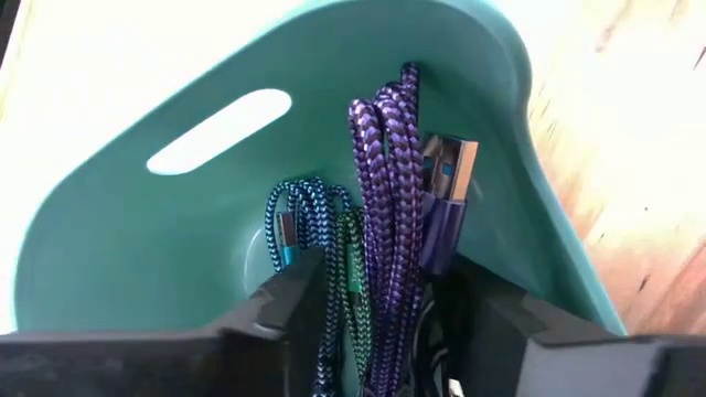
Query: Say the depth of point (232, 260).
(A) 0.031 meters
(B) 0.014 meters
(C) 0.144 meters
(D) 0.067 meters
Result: (C) 0.144 meters
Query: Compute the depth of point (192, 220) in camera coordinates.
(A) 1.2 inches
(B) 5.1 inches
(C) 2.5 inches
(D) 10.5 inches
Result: (B) 5.1 inches
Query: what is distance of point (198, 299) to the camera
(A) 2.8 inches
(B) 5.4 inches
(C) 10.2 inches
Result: (B) 5.4 inches
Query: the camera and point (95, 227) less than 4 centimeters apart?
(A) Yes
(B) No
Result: (B) No
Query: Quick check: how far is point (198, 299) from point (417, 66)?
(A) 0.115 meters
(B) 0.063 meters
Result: (A) 0.115 meters
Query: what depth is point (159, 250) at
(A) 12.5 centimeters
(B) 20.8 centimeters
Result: (A) 12.5 centimeters
